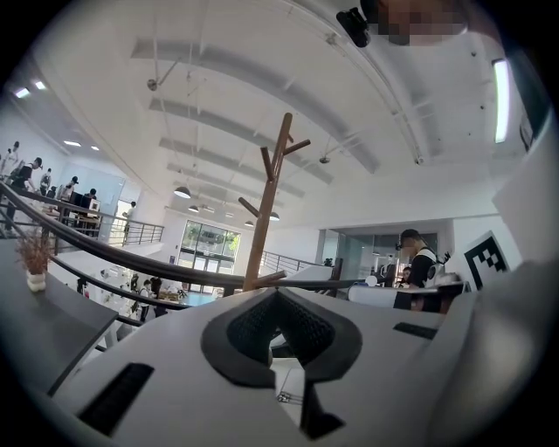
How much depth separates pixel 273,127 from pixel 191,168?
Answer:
1.61 meters
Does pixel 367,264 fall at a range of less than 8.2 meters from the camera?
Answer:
yes
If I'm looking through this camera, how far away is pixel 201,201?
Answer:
5.89 meters
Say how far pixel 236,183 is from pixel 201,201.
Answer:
2.18 meters
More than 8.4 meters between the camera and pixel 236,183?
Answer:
no
